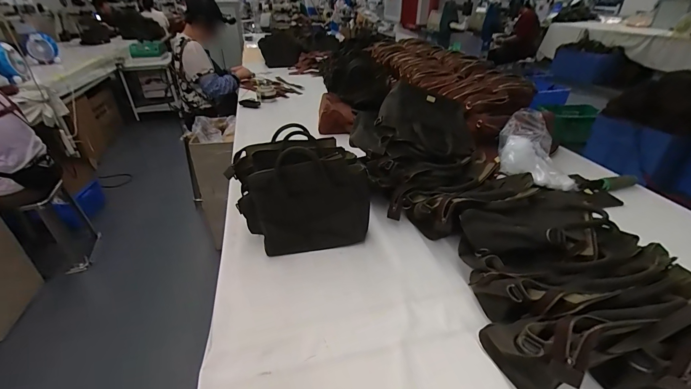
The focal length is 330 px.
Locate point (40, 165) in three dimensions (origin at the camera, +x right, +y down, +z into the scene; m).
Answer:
(-1.523, -0.146, 1.643)

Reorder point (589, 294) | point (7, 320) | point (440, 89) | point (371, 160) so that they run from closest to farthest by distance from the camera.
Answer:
1. point (589, 294)
2. point (371, 160)
3. point (440, 89)
4. point (7, 320)

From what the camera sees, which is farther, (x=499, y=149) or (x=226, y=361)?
(x=499, y=149)

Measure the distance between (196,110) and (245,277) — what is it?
5.346 ft

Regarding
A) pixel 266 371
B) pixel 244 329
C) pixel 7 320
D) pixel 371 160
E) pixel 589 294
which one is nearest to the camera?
pixel 589 294

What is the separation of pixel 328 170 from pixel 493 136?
2.227ft

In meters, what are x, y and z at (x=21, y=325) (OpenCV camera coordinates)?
(-1.555, 0.627, 1.582)

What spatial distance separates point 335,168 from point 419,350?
0.41 metres

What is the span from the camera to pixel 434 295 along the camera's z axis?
0.66 m

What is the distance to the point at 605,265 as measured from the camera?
526mm

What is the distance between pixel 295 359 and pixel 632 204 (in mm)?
1007

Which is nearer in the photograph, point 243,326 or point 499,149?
point 243,326

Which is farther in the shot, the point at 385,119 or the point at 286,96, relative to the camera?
the point at 286,96

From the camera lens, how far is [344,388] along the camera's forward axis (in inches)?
20.07

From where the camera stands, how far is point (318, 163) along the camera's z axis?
0.75 meters

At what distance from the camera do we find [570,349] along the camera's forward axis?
397 mm

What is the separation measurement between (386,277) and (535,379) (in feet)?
1.00

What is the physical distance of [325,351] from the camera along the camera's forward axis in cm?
56.2

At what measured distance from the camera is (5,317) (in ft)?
5.01

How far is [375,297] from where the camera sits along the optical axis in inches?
25.48

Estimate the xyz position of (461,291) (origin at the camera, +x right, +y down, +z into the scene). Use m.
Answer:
(0.233, 0.196, 0.664)

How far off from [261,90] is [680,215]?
1.75 meters

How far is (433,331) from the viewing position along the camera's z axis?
0.59m
